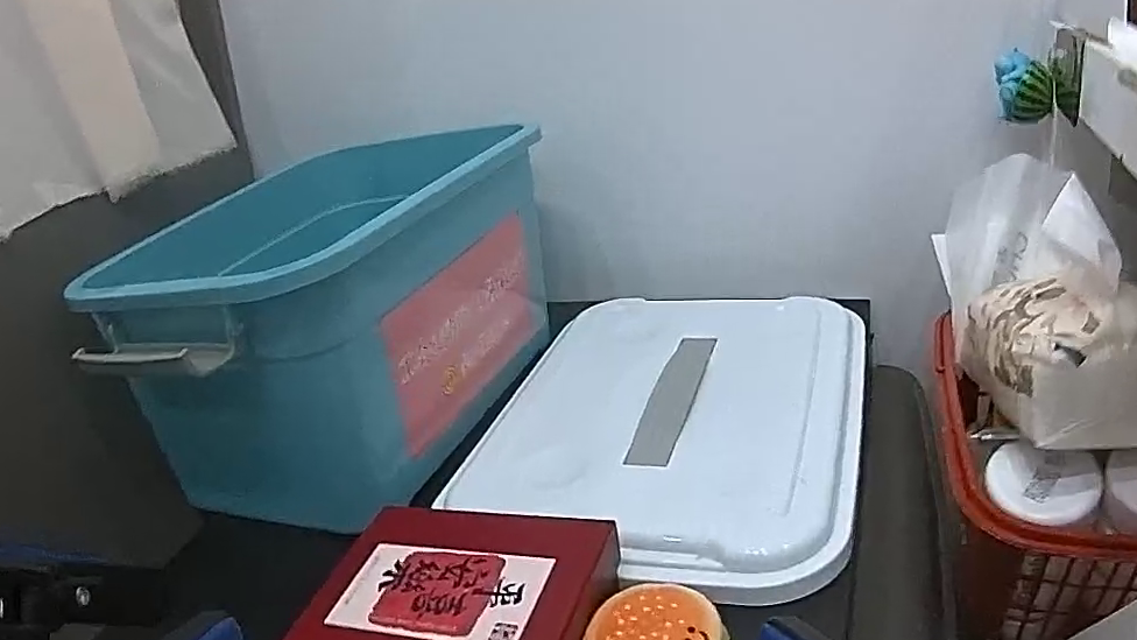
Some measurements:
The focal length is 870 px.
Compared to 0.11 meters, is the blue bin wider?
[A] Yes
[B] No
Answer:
A
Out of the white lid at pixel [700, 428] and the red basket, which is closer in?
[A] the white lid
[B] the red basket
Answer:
B
